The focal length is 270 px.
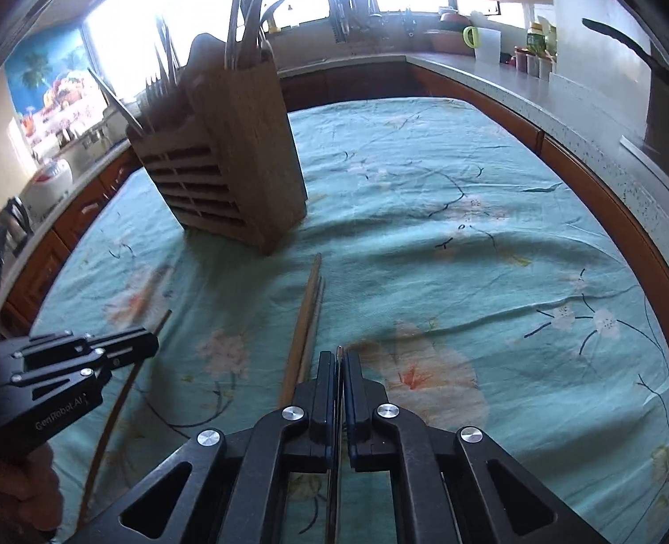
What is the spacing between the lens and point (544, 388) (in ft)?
0.329

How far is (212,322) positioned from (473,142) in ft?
1.126

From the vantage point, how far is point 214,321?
0.173 m

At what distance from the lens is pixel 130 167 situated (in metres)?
1.074

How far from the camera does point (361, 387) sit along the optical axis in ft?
0.282

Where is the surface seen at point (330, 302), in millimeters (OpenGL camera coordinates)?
(-3, -19, -166)

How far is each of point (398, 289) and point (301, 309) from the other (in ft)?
0.198

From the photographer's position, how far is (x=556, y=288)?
13.5 centimetres

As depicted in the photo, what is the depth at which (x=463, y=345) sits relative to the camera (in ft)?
0.425

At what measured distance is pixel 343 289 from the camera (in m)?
0.170

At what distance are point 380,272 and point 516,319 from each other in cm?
9.1

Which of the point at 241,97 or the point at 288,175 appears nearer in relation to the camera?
the point at 241,97

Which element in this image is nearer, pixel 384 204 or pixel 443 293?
pixel 443 293

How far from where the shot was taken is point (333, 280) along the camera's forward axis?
0.581ft

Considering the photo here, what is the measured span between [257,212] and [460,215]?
153 millimetres

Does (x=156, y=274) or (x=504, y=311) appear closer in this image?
(x=504, y=311)

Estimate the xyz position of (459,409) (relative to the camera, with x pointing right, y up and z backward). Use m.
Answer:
(0.060, -0.065, -0.108)
